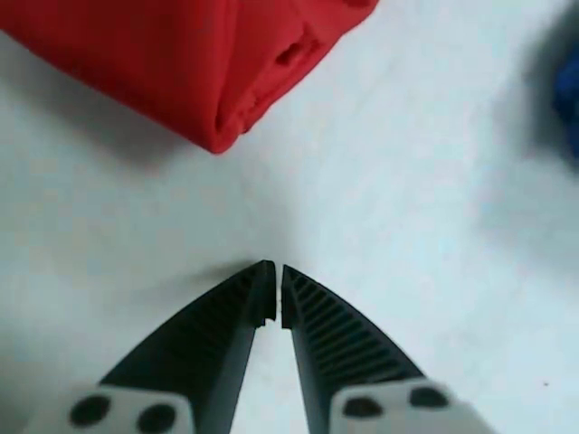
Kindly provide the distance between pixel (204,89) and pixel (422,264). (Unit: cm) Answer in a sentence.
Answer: The segment joining pixel (204,89) and pixel (422,264) has a length of 8.5 cm.
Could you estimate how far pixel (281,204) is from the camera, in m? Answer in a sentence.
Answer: Pixel (281,204) sits 0.121 m from the camera.
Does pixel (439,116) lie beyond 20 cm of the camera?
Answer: No.
